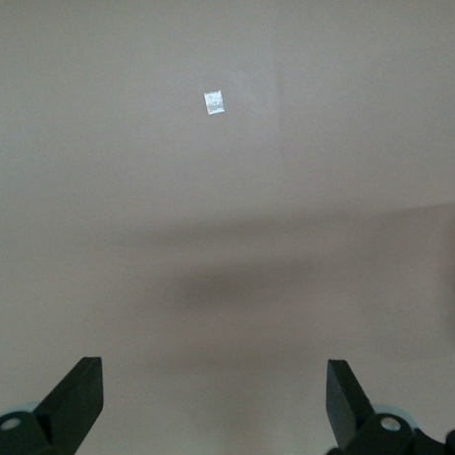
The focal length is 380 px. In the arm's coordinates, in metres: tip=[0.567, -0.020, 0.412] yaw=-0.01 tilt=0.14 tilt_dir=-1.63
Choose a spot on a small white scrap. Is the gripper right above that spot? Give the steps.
Small white scrap: pixel (214, 101)
Where the gripper would land: (235, 202)
Gap right in the picture ≈ -0.026 m
Gap up in the picture ≈ 0.147 m
Picture right, in the arm's axes = (cos(yaw), sin(yaw)) = (cos(-0.01), sin(-0.01)) = (1.000, -0.010)
Picture up, in the arm's axes = (-sin(yaw), cos(yaw)) = (0.010, 1.000)
Move = gap right × picture right + gap up × picture up = -0.026 × (1.000, -0.010) + 0.147 × (0.010, 1.000) = (-0.025, 0.147) m
Target = tip + move = (0.567, -0.020) + (-0.025, 0.147) = (0.542, 0.127) m
Distance to move = √((-0.025)² + 0.147²) = 0.149 m
Lined up (within 0.02 m)? 0.149 ≥ 0.02, so no
